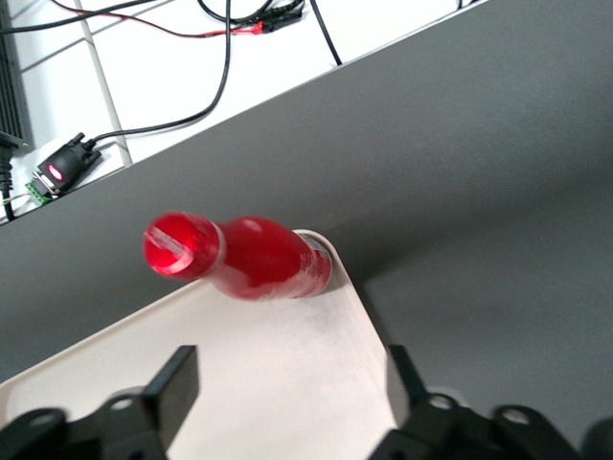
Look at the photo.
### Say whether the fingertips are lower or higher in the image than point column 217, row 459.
higher

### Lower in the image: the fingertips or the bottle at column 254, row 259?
the fingertips

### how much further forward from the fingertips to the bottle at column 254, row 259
about 26 mm

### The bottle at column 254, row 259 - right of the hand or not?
no

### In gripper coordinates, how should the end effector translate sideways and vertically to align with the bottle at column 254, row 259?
17 mm to the left / 37 mm up

